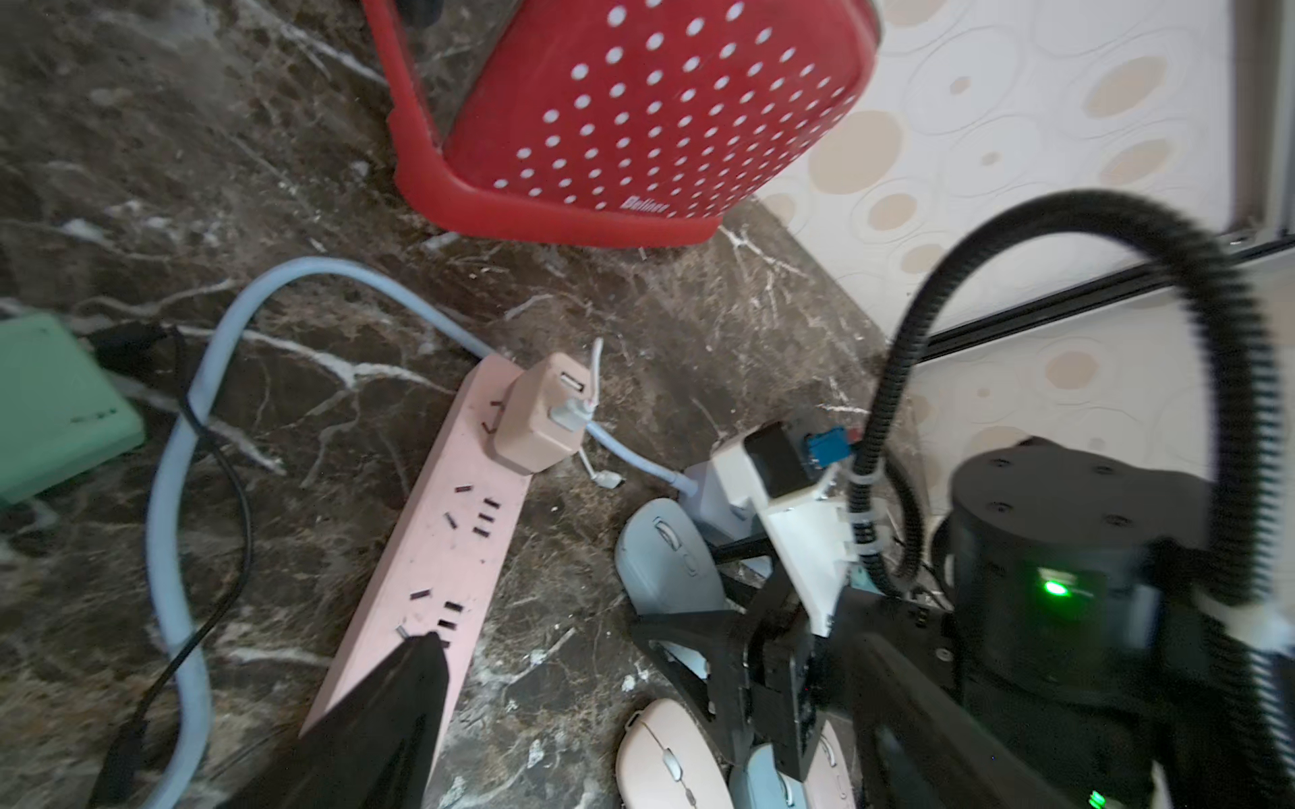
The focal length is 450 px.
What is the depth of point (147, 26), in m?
0.187
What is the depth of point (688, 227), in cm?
36.6
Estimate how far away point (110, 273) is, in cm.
16.2
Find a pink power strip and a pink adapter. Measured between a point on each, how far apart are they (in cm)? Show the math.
Pink power strip: pixel (448, 539), depth ~ 19.0 cm
Pink adapter: pixel (537, 413), depth ~ 18.5 cm
Offset across the image ~ 6.3 cm
Depth offset = 19.0 - 18.5 = 0.5 cm
Straight-line distance = sqrt(offset across the image**2 + depth offset**2) = sqrt(6.3**2 + 0.5**2) = 6.3 cm
